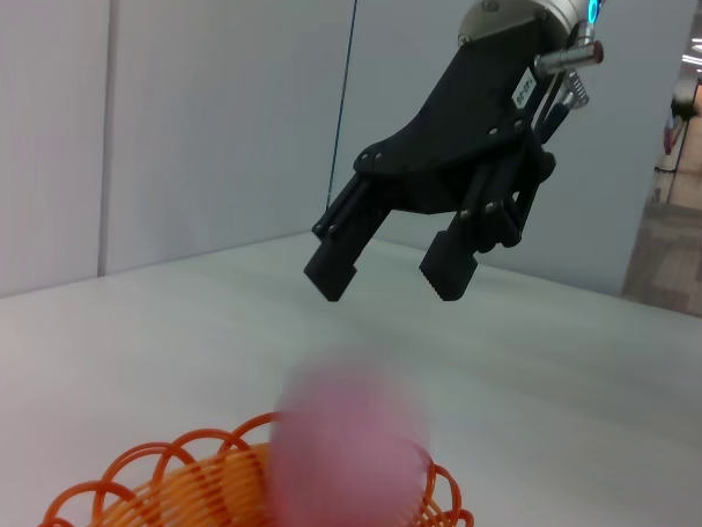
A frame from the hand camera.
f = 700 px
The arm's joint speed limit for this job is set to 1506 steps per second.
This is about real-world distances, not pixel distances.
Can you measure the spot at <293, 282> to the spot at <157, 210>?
13 cm.
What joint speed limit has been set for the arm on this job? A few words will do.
1506 steps per second
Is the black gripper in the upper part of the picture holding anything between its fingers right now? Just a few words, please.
No, it's empty.
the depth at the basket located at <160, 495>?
25 cm.
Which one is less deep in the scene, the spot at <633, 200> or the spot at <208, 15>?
The spot at <208, 15>.
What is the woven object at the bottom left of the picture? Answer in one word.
Basket
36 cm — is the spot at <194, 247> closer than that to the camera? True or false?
False.
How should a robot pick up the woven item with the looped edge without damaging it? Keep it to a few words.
Grip the rim gently.
